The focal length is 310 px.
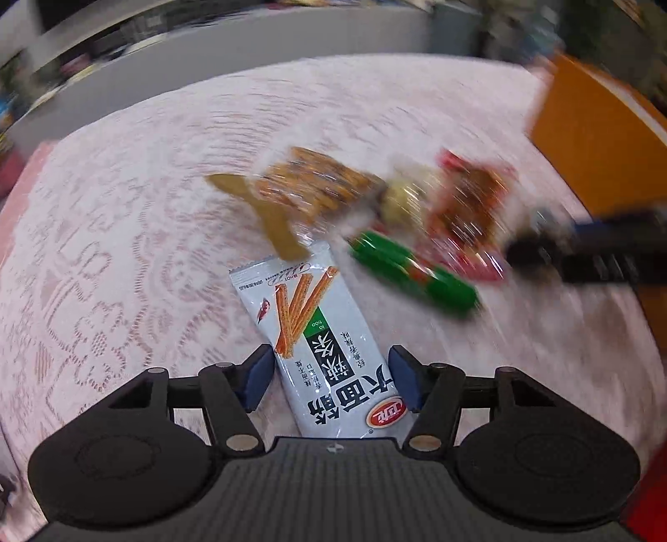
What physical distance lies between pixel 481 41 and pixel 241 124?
1961mm

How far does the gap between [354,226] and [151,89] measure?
158.1cm

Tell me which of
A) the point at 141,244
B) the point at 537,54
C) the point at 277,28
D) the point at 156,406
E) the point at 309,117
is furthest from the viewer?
the point at 537,54

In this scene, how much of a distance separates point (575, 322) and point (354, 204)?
176mm

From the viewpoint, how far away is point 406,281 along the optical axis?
0.553ft

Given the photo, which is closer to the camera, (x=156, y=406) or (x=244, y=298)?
(x=156, y=406)

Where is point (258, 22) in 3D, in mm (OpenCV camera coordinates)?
(-352, -1184, 1038)

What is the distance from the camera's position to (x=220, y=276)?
0.19 m

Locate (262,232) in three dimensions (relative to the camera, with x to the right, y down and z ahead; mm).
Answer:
(-49, -32, 205)

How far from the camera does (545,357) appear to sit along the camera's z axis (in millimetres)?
157

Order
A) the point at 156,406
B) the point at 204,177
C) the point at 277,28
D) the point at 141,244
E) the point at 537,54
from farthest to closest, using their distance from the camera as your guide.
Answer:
the point at 537,54, the point at 277,28, the point at 204,177, the point at 141,244, the point at 156,406

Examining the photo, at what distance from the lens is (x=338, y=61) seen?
37.5cm

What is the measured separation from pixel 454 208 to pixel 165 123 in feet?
1.08

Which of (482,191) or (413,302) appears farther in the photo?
(482,191)

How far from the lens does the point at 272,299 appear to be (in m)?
0.17

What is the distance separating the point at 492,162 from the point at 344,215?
0.17 metres

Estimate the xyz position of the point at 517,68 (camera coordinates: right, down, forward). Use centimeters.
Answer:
(36.3, -42.0, 43.3)

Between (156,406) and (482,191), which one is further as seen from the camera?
(482,191)

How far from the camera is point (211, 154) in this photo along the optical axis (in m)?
0.26

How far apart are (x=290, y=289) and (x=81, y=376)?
6.20 inches

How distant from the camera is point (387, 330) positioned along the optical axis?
16.9cm

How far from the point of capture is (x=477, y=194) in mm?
209

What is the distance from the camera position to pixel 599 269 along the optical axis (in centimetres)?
10.2
